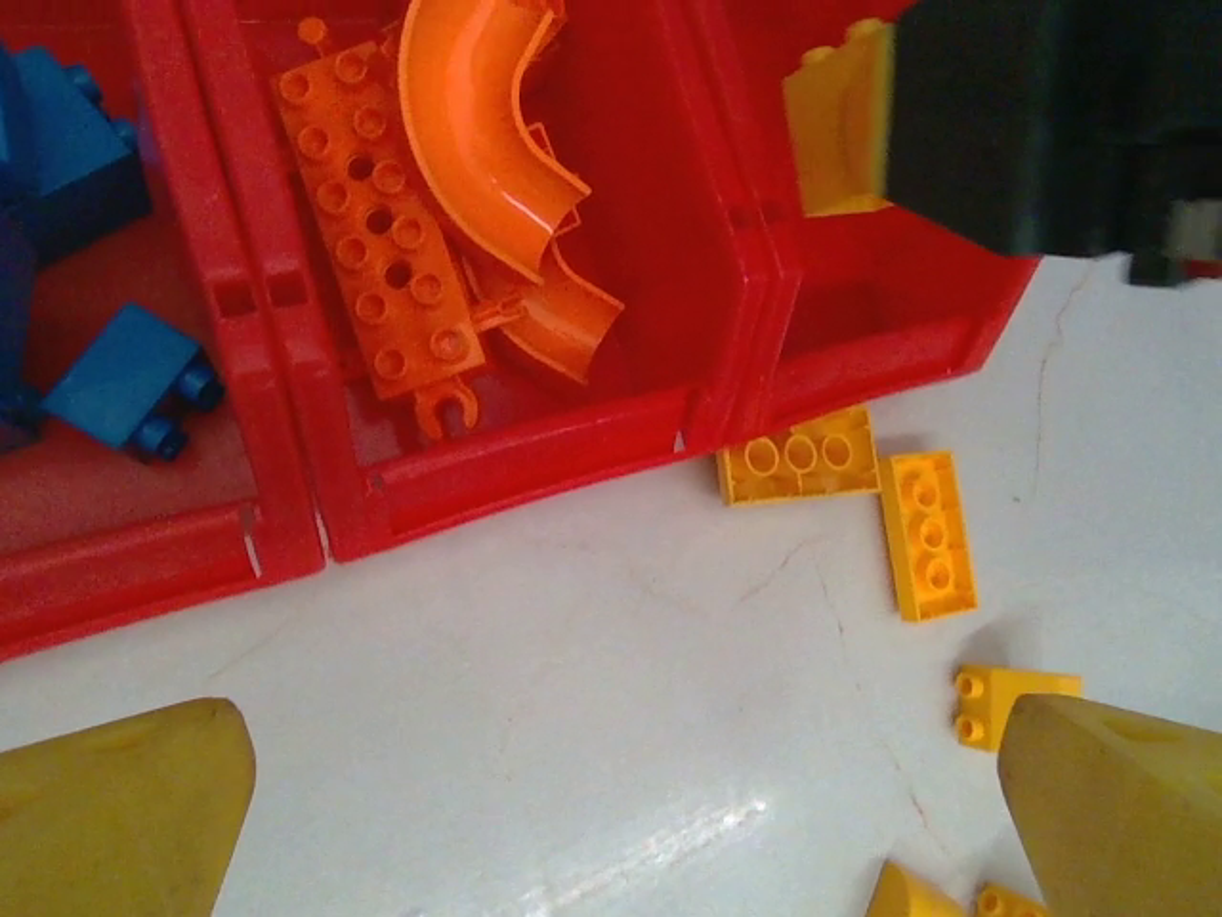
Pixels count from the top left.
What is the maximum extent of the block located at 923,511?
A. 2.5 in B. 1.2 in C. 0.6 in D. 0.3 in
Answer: A. 2.5 in
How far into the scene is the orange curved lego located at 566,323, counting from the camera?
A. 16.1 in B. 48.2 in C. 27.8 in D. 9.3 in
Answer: D. 9.3 in
